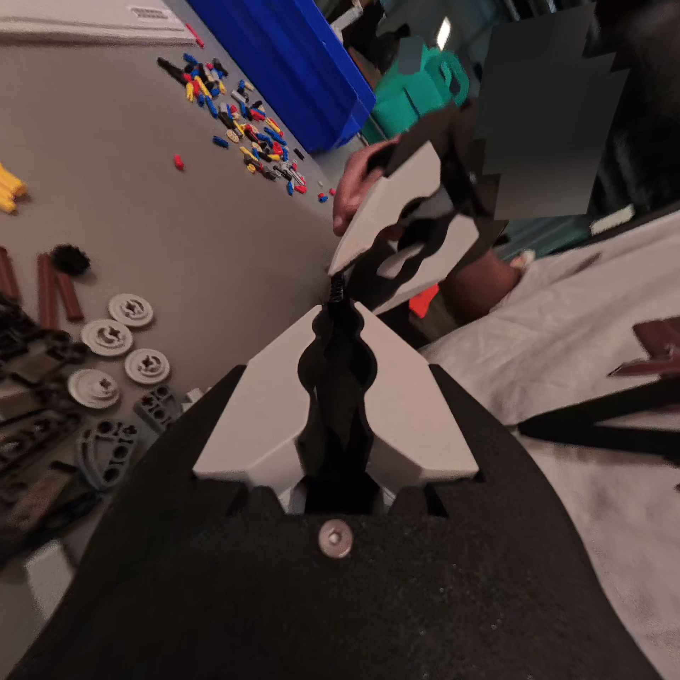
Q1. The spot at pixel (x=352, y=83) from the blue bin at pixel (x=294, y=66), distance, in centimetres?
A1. Approx. 20.6 cm

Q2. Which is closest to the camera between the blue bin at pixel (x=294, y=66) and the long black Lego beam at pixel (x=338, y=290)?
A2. The long black Lego beam

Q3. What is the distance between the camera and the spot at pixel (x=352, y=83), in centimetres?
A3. Approx. 52.1 cm

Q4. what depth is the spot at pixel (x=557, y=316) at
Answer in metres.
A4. Approx. 0.298 m

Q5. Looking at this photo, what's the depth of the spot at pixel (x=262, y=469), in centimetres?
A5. Approx. 6.5 cm

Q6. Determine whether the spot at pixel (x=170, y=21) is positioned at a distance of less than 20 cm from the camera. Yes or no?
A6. No

